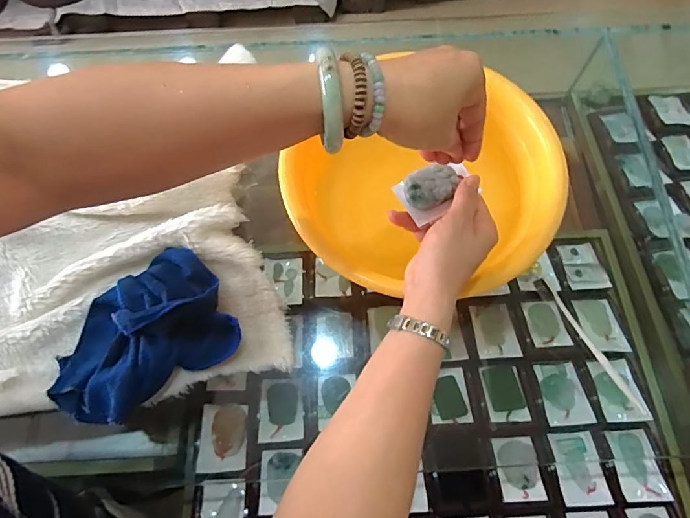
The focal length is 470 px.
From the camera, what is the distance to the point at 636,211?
67.8 centimetres

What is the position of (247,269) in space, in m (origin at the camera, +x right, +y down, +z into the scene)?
(-0.110, 0.012, 0.524)

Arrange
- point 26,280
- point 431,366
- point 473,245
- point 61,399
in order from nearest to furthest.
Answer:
1. point 431,366
2. point 473,245
3. point 61,399
4. point 26,280

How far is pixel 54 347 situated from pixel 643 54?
93.0 cm

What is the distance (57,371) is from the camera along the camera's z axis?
0.483 metres

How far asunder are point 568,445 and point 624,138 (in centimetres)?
46.8

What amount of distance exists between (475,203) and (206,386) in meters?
0.385

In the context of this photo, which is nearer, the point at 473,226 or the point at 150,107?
the point at 150,107

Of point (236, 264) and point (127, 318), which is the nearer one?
point (127, 318)

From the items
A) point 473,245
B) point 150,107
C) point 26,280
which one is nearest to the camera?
point 150,107

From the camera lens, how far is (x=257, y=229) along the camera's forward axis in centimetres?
71.8

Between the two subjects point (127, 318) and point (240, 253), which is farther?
point (240, 253)

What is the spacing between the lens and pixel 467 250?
15.16 inches

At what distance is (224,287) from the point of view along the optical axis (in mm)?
524

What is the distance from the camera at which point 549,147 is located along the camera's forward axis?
0.497 metres

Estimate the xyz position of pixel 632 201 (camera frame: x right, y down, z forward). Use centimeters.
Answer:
(42.0, -8.4, 68.1)

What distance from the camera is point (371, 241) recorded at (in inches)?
21.07

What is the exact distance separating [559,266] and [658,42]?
402 mm

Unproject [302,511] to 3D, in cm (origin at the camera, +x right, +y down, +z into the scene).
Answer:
(-2.7, 16.3, 30.2)

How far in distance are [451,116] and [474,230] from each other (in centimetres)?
11.5

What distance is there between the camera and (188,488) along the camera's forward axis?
55.3 cm

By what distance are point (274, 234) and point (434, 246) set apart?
375 mm

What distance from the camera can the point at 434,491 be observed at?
1.832 feet
